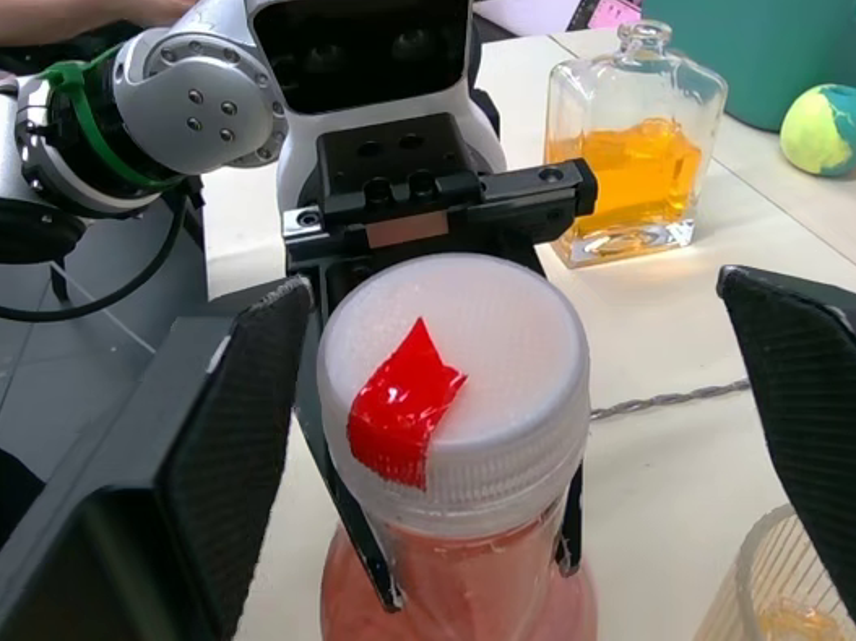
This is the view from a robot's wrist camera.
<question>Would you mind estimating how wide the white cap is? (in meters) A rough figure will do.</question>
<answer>~0.03 metres.</answer>
